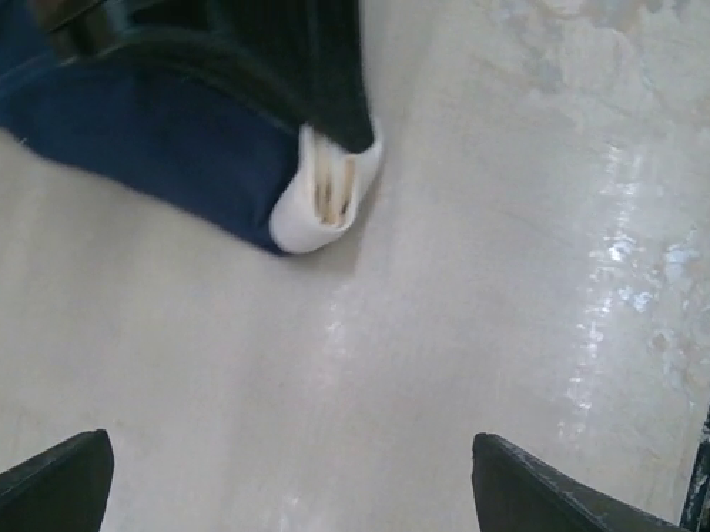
How far is the fingertip position from the navy fabric @ (121, 120)?

21 centimetres.

